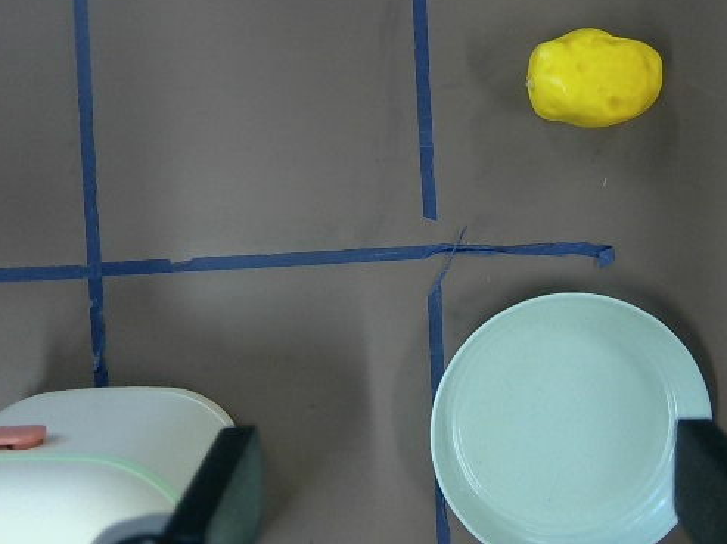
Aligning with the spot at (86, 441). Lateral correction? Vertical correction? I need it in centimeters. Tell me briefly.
About 18.6 centimeters left and 9.4 centimeters down.

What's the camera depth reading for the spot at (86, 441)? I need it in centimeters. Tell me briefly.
It's 36.1 centimeters away.

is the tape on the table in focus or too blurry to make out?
The tape is reasonably in focus and its edges are easy to make out.

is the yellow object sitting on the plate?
No, it's on the table surface, away from the plate.

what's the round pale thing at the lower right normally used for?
It's a plate, normally used for serving or holding food.

